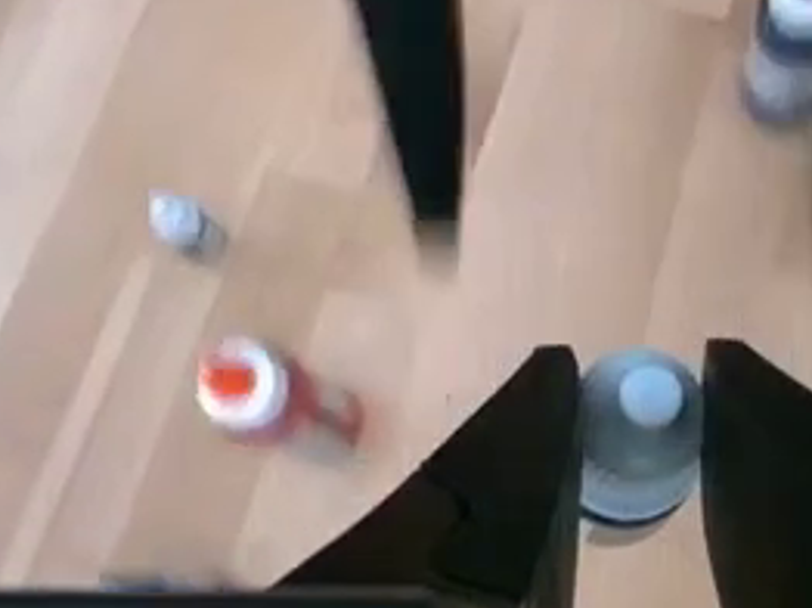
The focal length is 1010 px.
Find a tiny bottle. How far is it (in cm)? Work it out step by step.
Pixel: (268, 404)
Edges: (256, 443), (299, 368)
Size in pixels = sqrt((299 - 256)^2 + (443 - 368)^2) = 86 px
Actual size ≈ 2.9 cm
Depth = focal length * actual size / size in pixels = 1010 * 2.9 / 86 = 34.1 cm
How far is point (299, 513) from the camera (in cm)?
41.3
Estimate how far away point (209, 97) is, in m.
0.483
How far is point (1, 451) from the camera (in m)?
0.433
